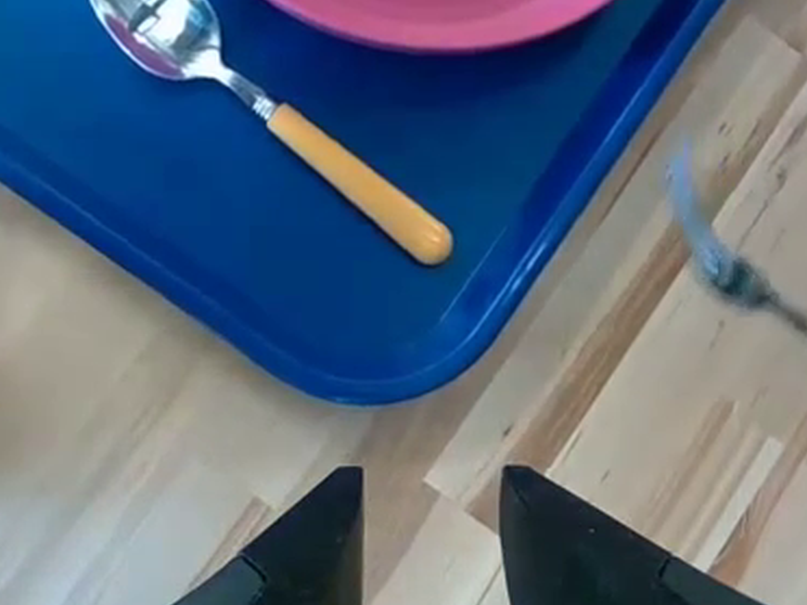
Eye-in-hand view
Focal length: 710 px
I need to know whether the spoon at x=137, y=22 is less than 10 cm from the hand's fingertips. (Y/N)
N
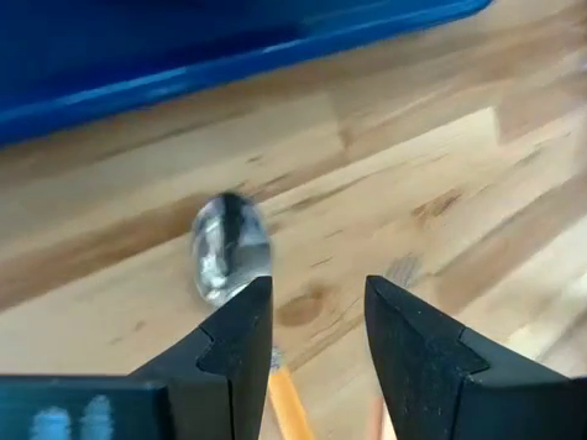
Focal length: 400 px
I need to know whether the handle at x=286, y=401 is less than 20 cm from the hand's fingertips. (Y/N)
Y
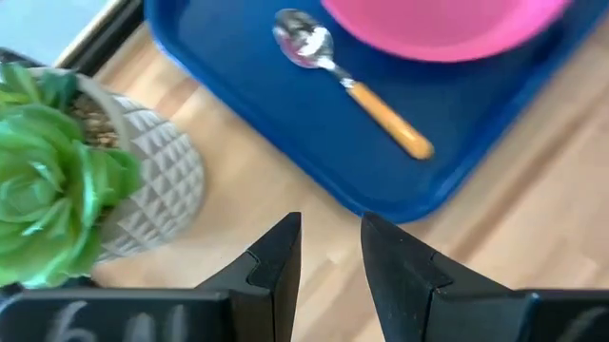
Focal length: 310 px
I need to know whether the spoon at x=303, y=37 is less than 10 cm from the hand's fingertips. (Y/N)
N
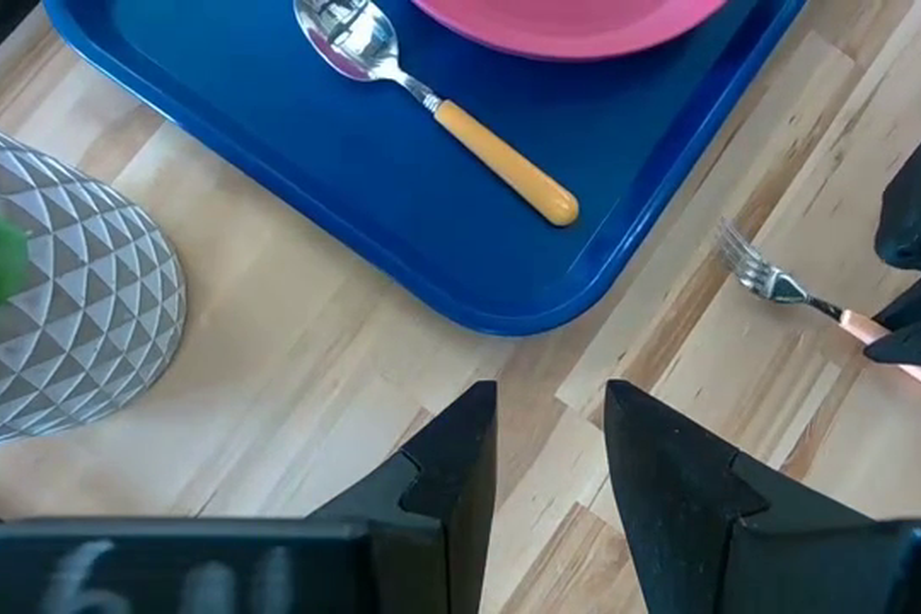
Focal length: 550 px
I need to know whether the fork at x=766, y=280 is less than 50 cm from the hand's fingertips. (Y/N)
Y
